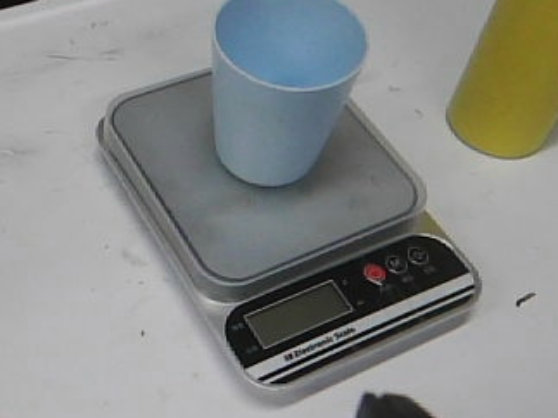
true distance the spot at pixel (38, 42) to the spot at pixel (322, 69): 8.6 inches.
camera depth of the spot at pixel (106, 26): 22.9 inches.
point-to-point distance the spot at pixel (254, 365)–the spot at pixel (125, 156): 5.5 inches.
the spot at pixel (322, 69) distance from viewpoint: 17.6 inches.
